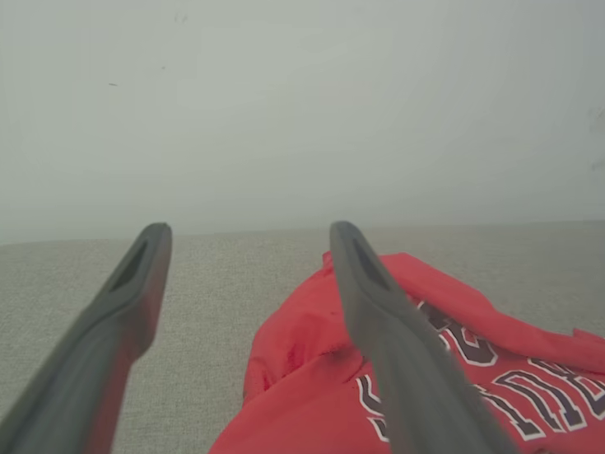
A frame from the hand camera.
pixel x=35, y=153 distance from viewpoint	22.7 in
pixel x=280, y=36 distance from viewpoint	22.5 in
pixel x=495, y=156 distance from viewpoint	28.8 in
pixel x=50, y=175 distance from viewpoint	23.4 in
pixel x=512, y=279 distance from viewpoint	16.2 in
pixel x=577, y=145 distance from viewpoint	29.6 in
